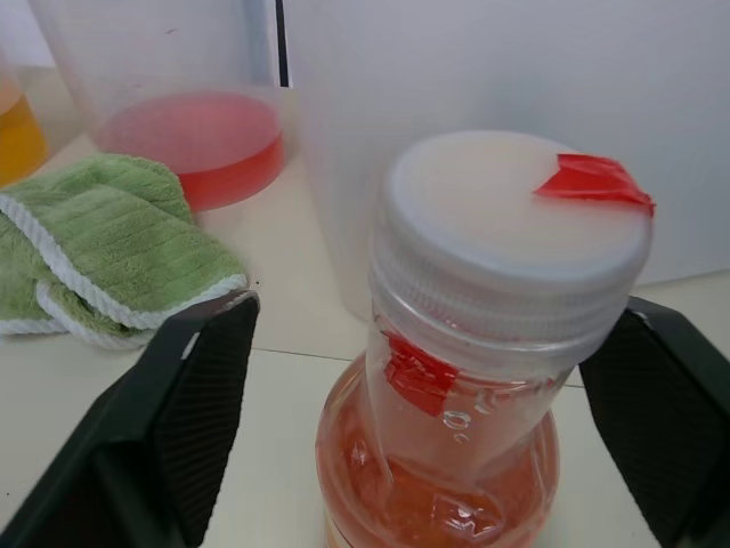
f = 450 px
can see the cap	yes
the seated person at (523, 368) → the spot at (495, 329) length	no seated person in view
